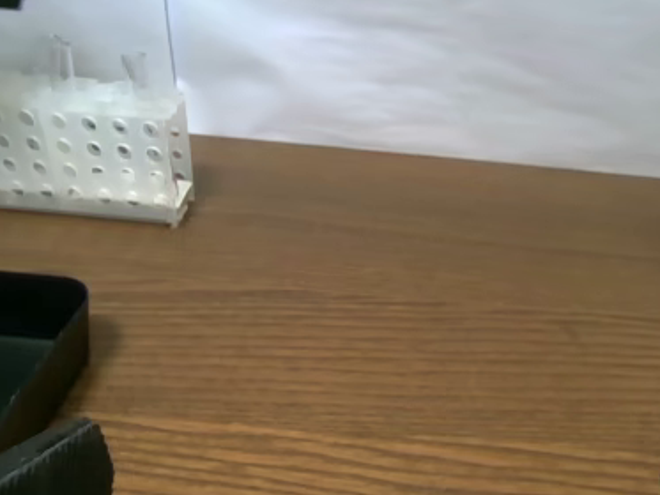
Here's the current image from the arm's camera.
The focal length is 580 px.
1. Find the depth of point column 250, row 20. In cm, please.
57.1 cm.
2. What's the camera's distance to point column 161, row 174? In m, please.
Close to 0.459 m.
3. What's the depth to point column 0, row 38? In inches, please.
It's 23.8 in away.
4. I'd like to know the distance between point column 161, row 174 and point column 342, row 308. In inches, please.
They're about 7.0 in apart.
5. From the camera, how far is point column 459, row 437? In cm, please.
Maybe 30.4 cm.
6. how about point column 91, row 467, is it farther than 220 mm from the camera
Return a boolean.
false
